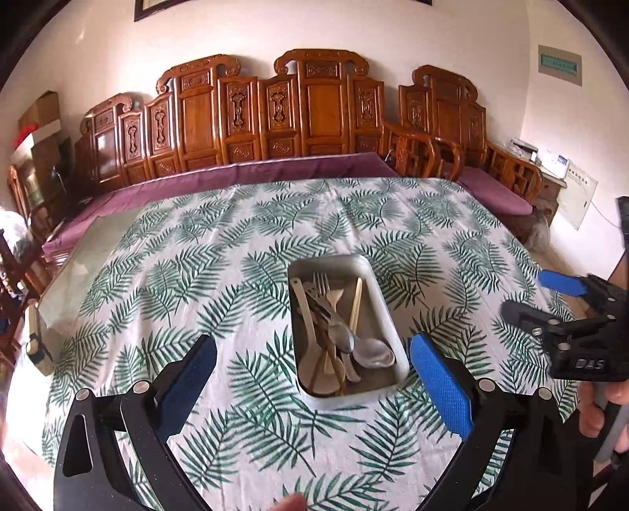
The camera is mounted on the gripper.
### Next: pixel (478, 401) or pixel (344, 409), which is closer to the camera?
pixel (478, 401)

### Taking depth into account, what's the distance between pixel (218, 260) and pixel (491, 164)? Measure in cm. Just the number.
174.4

### How far does pixel (507, 370) lie from the point of view of this shot? Measure in cm. Just the number.
25.7

### distance camera pixel (301, 204)
Measure in cm. Just the number.
59.1

### Let me know the depth of pixel (491, 164). Measure in cm. Just the number.
121.5

### Is pixel (218, 260) less than 30 cm from the camera?
no

